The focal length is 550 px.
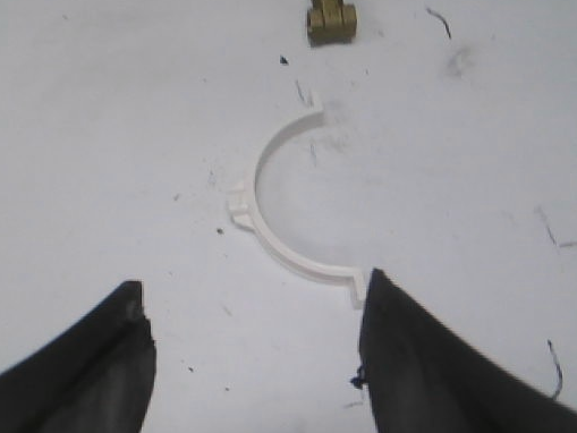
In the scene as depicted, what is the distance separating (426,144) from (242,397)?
203 mm

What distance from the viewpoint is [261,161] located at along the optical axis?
14.61 inches

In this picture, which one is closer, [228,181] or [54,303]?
[54,303]

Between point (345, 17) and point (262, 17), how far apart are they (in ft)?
0.218

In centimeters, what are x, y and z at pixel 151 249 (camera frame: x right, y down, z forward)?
(-8.5, 2.1, 34.4)

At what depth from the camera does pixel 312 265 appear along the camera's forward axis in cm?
34.1

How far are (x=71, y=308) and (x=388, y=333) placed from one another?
10.53 inches

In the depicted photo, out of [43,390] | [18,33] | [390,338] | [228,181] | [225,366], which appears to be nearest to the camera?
[43,390]

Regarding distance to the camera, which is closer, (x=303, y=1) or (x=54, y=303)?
(x=54, y=303)

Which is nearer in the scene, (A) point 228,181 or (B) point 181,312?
(B) point 181,312

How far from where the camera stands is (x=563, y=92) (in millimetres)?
402

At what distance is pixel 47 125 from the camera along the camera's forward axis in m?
0.375

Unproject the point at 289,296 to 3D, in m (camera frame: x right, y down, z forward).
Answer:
(0.001, 0.048, 0.336)

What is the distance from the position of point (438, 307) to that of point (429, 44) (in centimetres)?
19.8

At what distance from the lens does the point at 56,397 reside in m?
0.073

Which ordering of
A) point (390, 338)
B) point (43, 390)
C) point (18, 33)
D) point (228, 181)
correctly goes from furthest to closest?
point (18, 33) > point (228, 181) > point (390, 338) > point (43, 390)

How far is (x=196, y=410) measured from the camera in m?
0.308

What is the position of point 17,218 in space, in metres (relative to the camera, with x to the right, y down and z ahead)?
(-0.172, 0.001, 0.347)

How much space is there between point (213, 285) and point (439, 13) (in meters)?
0.270

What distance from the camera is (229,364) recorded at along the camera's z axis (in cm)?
31.9

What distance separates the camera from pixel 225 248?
1.136 feet

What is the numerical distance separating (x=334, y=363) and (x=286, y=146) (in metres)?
0.144

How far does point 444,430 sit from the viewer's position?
8.3 cm
